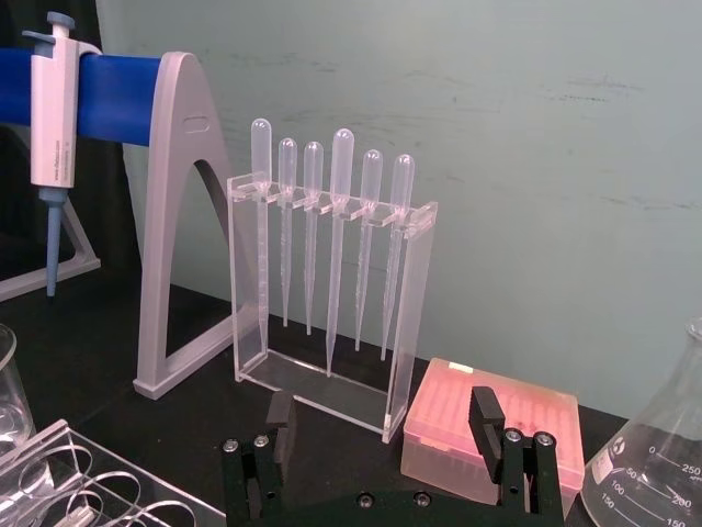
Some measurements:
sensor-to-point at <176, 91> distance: 31.8 centimetres
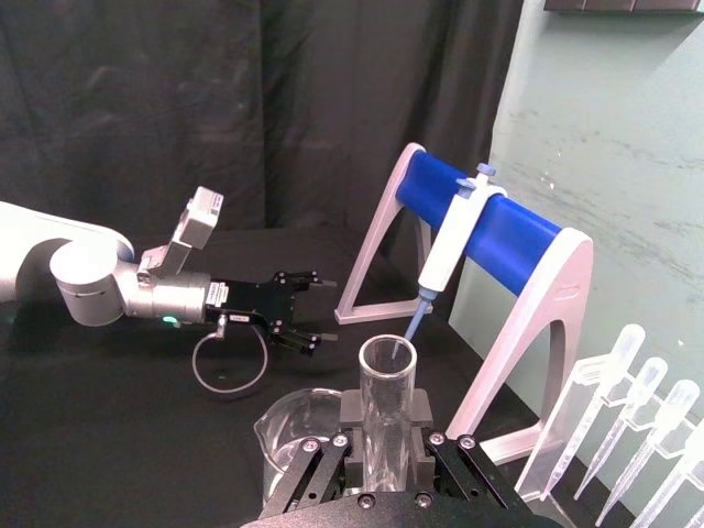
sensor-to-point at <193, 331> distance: 60.3 centimetres
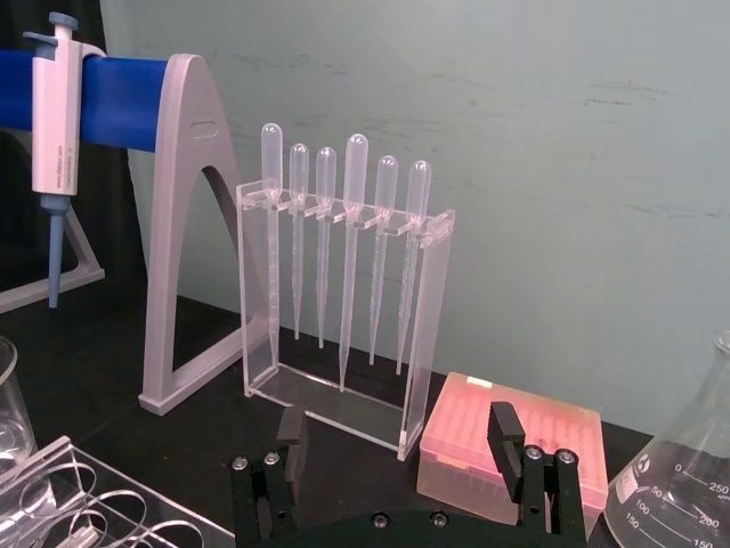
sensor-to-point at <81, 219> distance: 86.4 centimetres
